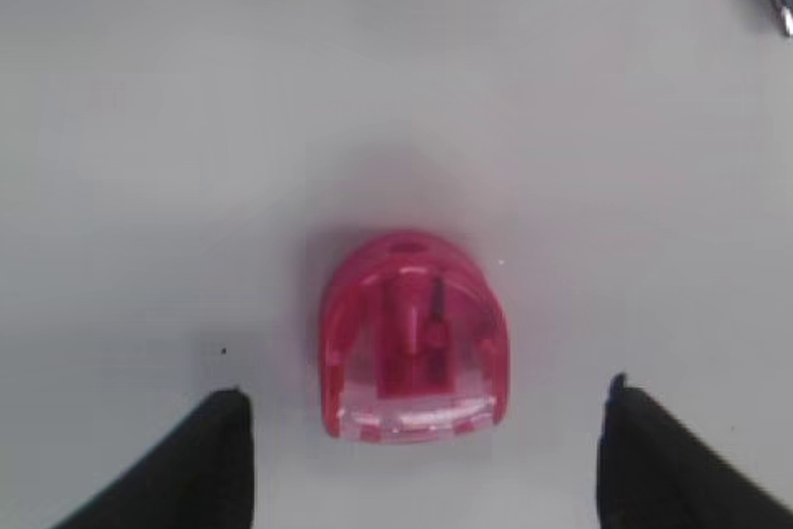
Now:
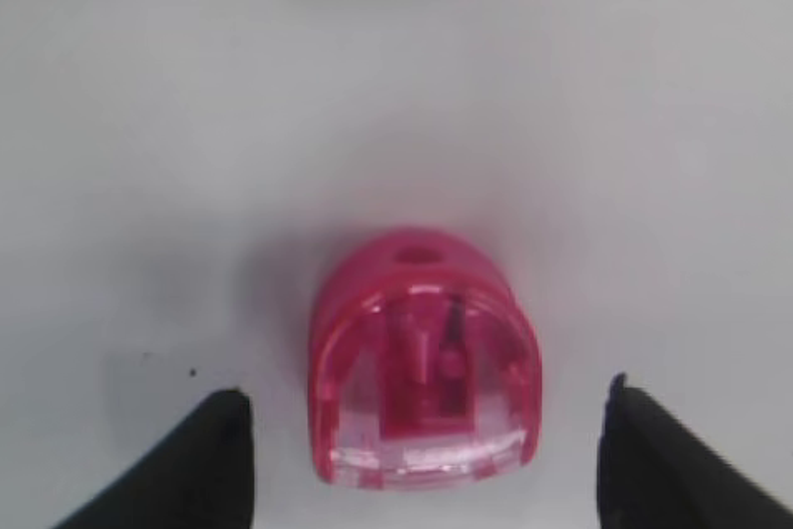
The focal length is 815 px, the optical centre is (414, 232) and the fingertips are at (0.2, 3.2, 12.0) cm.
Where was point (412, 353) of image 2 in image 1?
[404, 326]
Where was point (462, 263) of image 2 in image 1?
[444, 251]
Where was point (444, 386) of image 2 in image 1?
[430, 354]
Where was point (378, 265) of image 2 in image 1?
[376, 254]
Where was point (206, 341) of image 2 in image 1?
[238, 326]
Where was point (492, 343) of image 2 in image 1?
[468, 318]
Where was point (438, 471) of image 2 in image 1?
[426, 428]
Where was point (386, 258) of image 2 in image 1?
[383, 249]
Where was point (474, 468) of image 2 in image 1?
[455, 425]
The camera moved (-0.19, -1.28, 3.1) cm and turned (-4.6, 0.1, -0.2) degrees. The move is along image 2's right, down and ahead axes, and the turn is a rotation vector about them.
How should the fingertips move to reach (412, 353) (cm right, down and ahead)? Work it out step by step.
Same point in image 1: (404, 326)
Lens distortion: small
Corrected for the turn = (404, 326) rotated by (4.6, -0.1, 0.2) degrees = (402, 260)
Parallax in y = 260 - 353 = -93 px
Pixels from centre = 260 - 232 = 28 px
Depth = (focal length * move down - pixels from centre * move ahead) / parallax = (815 * (-1.28) - 28 * 3.1) / (-93) = (-1043.2 - 86.8) / (-93) = -1130 / (-93) = 12.2 cm
Right of the camera = (x - centre x) * depth / focal length = (412 - 414) * 12.2 / 815 = 0.0 cm
Down from the camera = (y - centre y) * depth / focal length = (353 - 232) * 12.2 / 815 = 1.8 cm
From the fingertips = (right, down, depth) - fingertips = (0.0, 1.8, 12.2) - (0.2, 3.2, 12.0) = (-0.2, -1.4, 0.2) cm
Is that point where the fingertips would close? maybe
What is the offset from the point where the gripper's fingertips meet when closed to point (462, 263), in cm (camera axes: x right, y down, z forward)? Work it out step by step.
Same point in image 1: (444, 251)
Lens distortion: small
Corrected for the turn = (444, 251) rotated by (4.6, -0.1, 0.2) degrees = (443, 186)
Parallax in y = 186 - 263 = -77 px
Pixels from centre = 186 - 232 = -46 px
Depth = (focal length * move down - pixels from centre * move ahead) / parallax = (815 * (-1.28) - (-46) * 3.1) / (-77) = (-1043.2 - (-142.6)) / (-77) = -900.6 / (-77) = 11.7 cm
Right of the camera = (x - centre x) * depth / focal length = (462 - 414) * 11.7 / 815 = 0.7 cm
Down from the camera = (y - centre y) * depth / focal length = (263 - 232) * 11.7 / 815 = 0.4 cm
From the fingertips = (right, down, depth) - fingertips = (0.7, 0.4, 11.7) - (0.2, 3.2, 12.0) = (0.5, -2.8, -0.3) cm
Is that point where the fingertips would close? no
